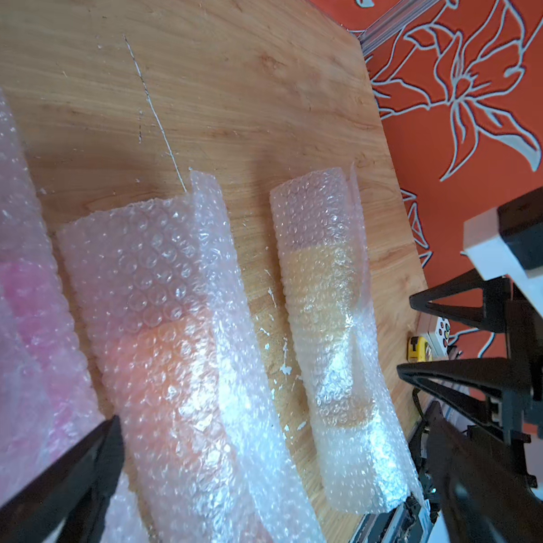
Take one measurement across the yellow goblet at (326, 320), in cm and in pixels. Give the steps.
Physical size ≈ 16.7 cm
Edge pixels: (316, 246), (341, 426)
Apparent size = √((341 - 316)² + (426 - 246)²) = 182 px
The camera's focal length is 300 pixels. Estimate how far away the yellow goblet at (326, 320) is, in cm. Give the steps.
Depth = focal length × physical size / apparent size = 300 × 16.7 / 182 = 27.5 cm
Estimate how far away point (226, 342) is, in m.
0.17
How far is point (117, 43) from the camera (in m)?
0.26
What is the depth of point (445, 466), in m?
0.09
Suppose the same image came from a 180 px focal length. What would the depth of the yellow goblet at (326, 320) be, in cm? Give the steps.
Depth = focal length × physical size / apparent size = 180 × 16.7 / 182 = 16.5 cm
